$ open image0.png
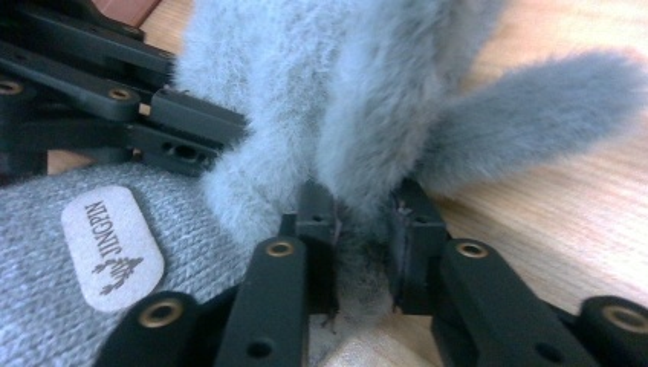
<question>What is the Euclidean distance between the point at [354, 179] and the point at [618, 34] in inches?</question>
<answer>Roughly 5 inches</answer>
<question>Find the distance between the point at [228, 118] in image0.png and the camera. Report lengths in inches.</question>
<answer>Roughly 4 inches</answer>
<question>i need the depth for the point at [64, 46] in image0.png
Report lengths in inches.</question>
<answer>Roughly 4 inches</answer>
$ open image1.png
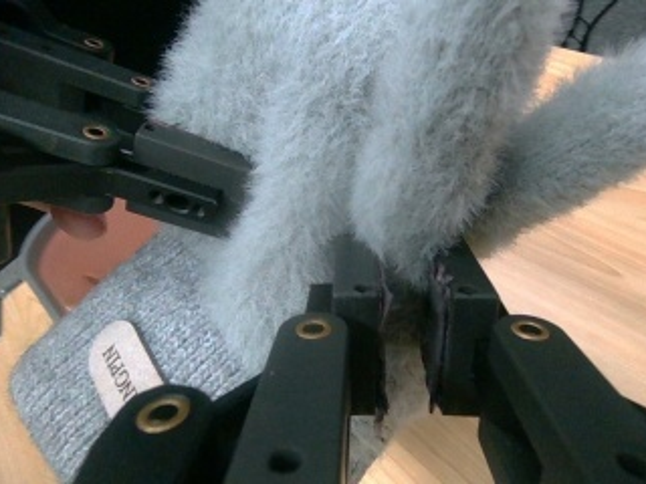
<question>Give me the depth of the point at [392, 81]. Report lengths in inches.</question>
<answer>Roughly 3 inches</answer>
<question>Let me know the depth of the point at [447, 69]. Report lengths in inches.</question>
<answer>Roughly 3 inches</answer>
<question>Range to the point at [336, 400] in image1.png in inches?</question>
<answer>Roughly 2 inches</answer>
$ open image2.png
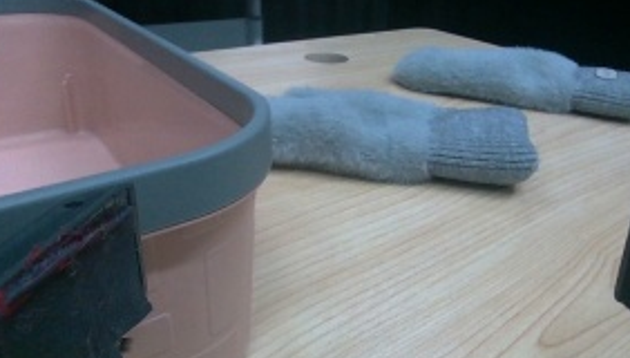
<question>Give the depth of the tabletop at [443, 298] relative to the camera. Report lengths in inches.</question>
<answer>Roughly 8 inches</answer>
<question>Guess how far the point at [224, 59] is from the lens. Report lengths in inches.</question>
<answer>Roughly 21 inches</answer>
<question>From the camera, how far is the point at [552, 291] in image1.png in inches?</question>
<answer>Roughly 11 inches</answer>
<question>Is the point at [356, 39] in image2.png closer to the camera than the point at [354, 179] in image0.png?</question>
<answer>No</answer>
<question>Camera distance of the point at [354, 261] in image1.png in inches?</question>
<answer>Roughly 3 inches</answer>
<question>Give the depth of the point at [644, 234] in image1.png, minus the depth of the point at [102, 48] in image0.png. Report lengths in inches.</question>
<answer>7 inches</answer>
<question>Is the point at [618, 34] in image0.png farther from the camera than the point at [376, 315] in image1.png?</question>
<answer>Yes</answer>
